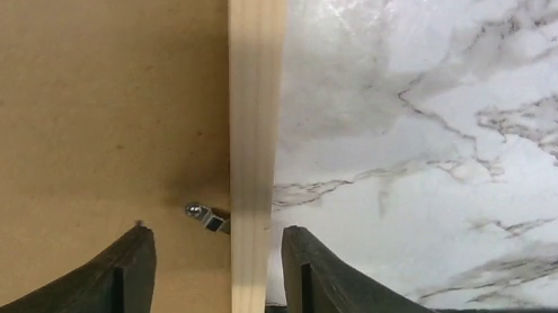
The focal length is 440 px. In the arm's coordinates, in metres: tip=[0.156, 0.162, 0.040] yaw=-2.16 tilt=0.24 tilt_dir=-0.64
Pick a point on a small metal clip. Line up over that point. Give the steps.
Small metal clip: pixel (215, 220)
Where the gripper would land: (220, 188)
Error right in the picture ≈ -0.002 m
Error up in the picture ≈ -0.017 m
Picture right, in the arm's axes = (cos(yaw), sin(yaw)) = (cos(-2.16), sin(-2.16)) = (-0.556, -0.831)
Picture up, in the arm's axes = (-sin(yaw), cos(yaw)) = (0.831, -0.556)
Move = error right × picture right + error up × picture up = -0.002 × (-0.556, -0.831) + (-0.017) × (0.831, -0.556) = (-0.013, 0.011) m
Target = tip + move = (0.156, 0.162) + (-0.013, 0.011) = (0.143, 0.173) m
Length of the move = √((-0.013)² + 0.011²) = 0.017 m
Lined up before the move (within 0.02 m)? 0.017 < 0.02, so yes
